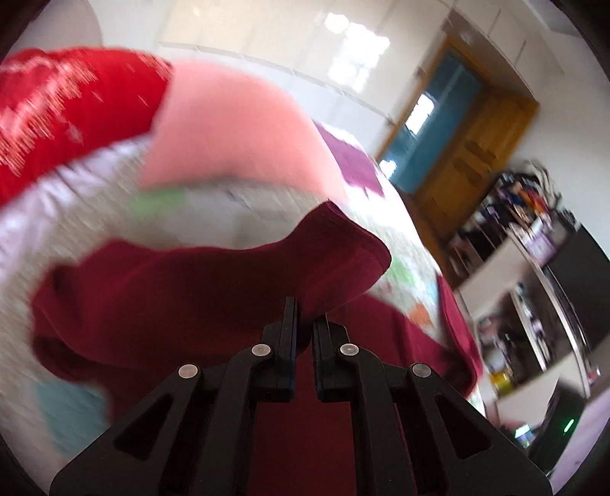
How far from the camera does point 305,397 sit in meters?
0.174

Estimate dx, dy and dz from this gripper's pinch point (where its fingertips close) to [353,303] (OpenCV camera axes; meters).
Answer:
(0.071, 0.038, 0.178)

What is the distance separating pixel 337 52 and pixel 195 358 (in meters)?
1.963

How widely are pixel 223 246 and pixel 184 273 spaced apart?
4.48 inches

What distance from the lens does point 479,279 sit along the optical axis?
1.290m

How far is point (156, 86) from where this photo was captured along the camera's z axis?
35.1 cm

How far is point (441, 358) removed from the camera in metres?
0.290

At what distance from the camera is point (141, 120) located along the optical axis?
1.166 feet

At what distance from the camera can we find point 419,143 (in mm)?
2619

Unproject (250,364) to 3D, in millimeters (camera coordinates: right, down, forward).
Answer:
(-16, 36, 66)

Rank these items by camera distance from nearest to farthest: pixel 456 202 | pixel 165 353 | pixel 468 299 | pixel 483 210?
pixel 165 353 < pixel 468 299 < pixel 483 210 < pixel 456 202

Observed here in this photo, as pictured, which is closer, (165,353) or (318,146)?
(165,353)

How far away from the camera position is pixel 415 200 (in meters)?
2.899

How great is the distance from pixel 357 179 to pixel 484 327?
55.39 inches

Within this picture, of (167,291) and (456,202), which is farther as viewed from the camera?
(456,202)

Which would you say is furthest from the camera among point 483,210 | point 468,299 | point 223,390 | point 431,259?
point 483,210

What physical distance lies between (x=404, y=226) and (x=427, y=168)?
2903 mm

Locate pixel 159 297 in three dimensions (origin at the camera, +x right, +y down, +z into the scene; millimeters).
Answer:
(-116, 39, 164)

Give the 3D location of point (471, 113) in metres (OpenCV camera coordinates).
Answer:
(2.233, -1.787, 2.085)

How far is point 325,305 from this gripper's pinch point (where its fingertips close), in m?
0.031

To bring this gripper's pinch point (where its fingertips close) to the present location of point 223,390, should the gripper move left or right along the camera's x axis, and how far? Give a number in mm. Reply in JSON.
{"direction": "left", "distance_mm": 22}

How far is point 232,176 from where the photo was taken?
371 mm

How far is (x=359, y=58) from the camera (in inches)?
52.09

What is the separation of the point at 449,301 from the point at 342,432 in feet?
1.246

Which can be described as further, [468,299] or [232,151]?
[468,299]

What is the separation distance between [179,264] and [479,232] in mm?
2280

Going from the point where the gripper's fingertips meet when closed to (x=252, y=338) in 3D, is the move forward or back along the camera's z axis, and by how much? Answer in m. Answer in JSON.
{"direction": "forward", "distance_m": 0.047}
